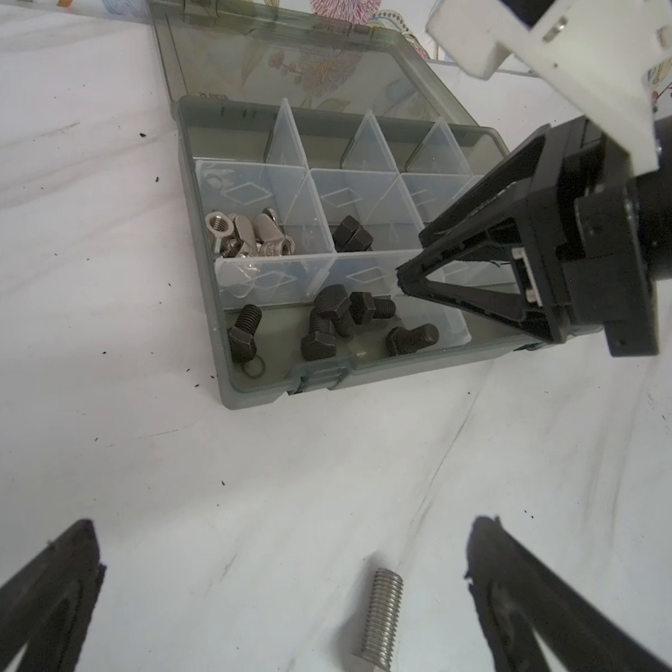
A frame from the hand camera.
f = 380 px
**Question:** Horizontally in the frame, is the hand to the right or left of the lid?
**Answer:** right

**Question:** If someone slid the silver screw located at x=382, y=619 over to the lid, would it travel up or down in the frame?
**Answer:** up

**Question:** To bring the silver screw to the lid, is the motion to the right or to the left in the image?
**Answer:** left

